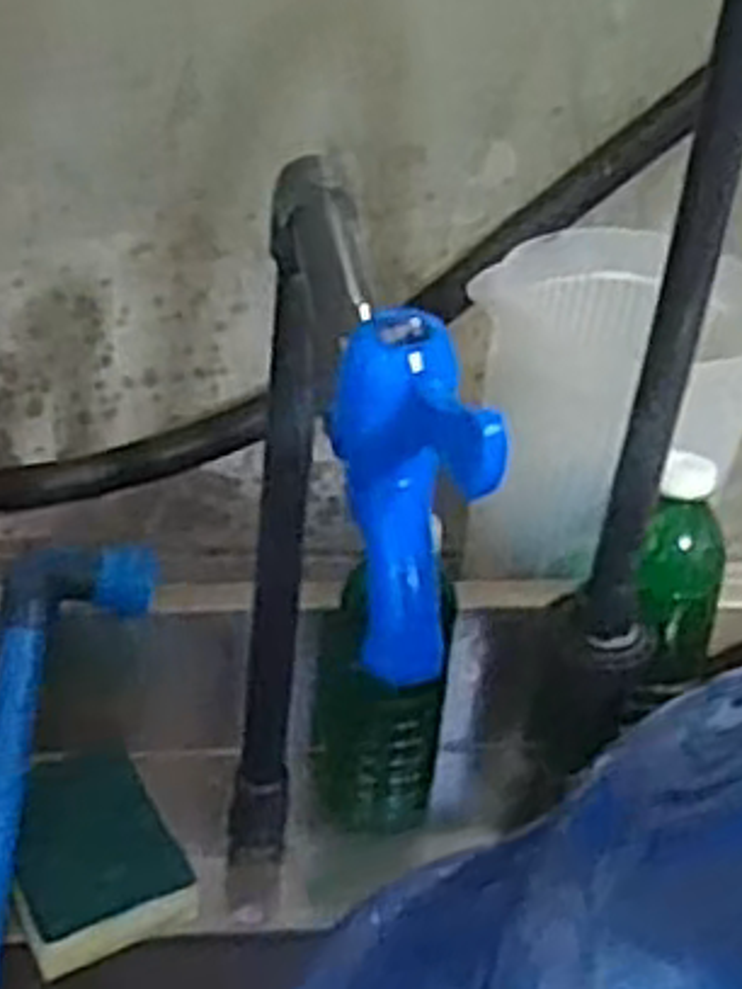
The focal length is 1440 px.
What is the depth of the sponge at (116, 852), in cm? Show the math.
Opposite edges: (44, 760), (124, 949)
Physical size ≈ 9.8 cm
Apparent size = √((124 − 44)² + (949 − 760)²) = 205 px
Distance = focal length × physical size / apparent size = 1440 × 9.8 / 205 = 68.8 cm
